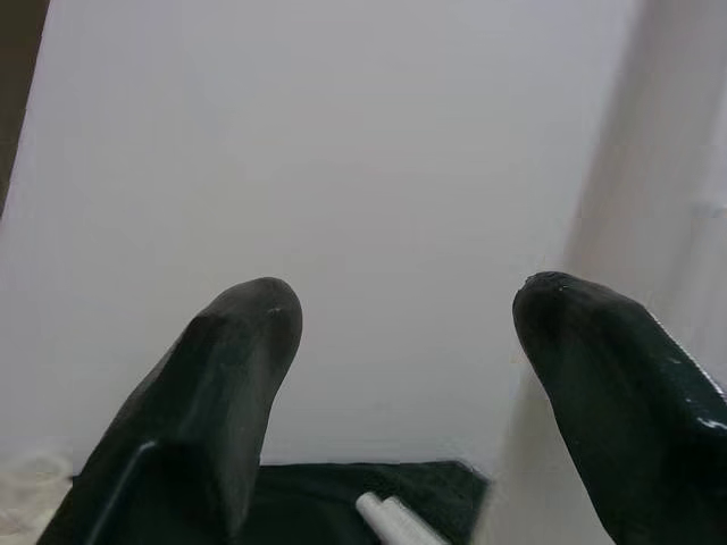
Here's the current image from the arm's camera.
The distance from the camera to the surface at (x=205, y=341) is 6.9 centimetres.
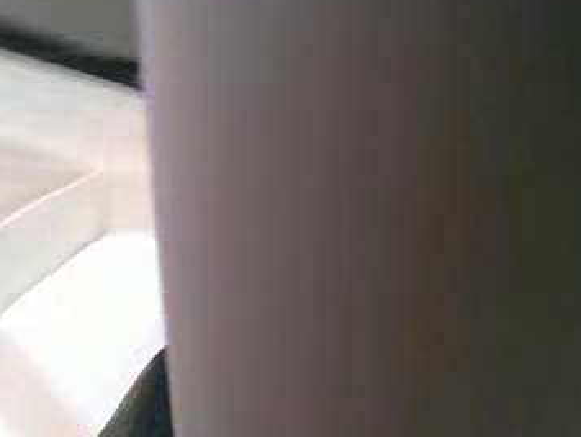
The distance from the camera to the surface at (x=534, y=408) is 5.5 centimetres.
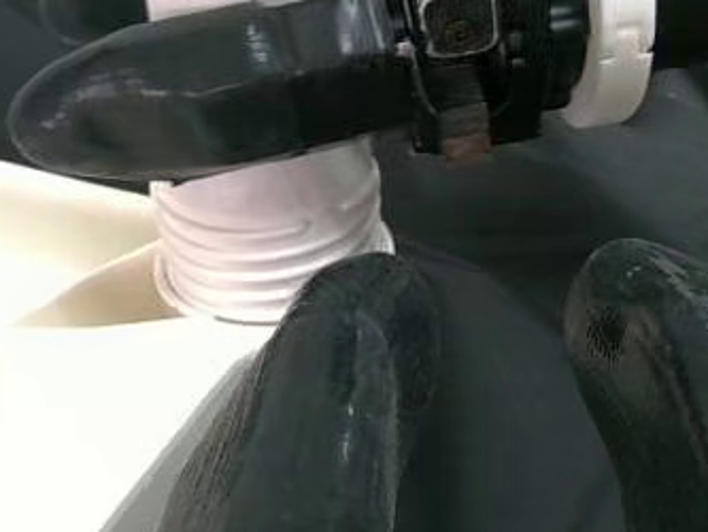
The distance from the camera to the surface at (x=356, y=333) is 7.5 centimetres.
